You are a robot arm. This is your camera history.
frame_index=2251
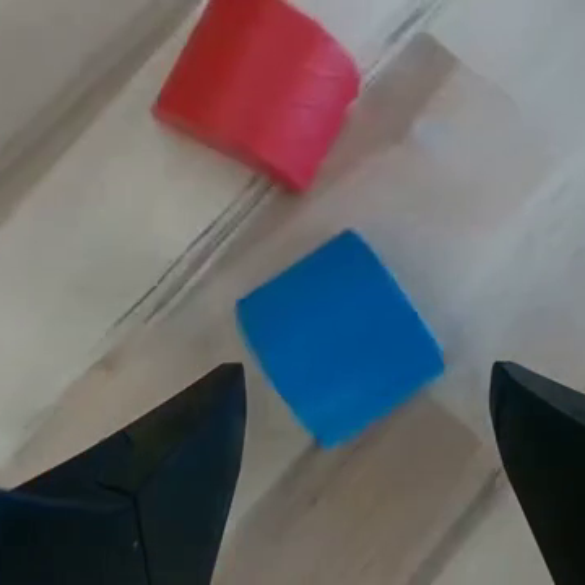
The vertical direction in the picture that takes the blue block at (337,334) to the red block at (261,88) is up.
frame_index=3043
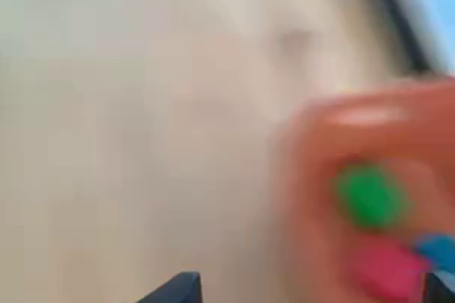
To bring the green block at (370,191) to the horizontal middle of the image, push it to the left.
